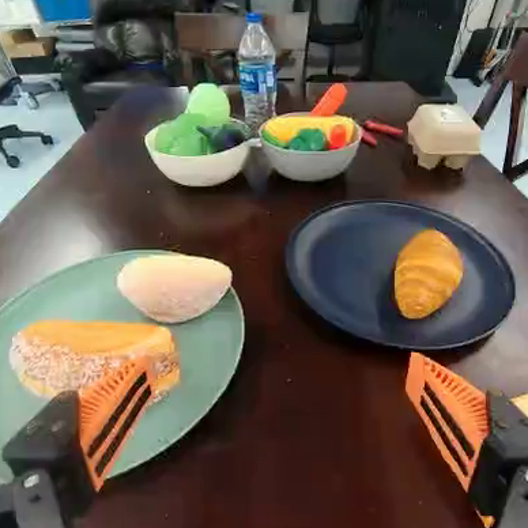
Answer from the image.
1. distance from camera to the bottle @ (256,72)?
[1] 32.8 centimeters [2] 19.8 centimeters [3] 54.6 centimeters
3
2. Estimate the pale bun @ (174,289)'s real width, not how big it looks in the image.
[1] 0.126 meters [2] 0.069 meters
2
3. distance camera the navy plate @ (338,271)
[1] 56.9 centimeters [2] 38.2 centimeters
2
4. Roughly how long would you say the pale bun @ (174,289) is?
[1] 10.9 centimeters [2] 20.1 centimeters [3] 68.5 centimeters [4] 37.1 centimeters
1
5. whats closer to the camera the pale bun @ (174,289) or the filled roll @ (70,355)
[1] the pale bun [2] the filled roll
2
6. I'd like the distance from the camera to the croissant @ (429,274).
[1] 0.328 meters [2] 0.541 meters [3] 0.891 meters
1
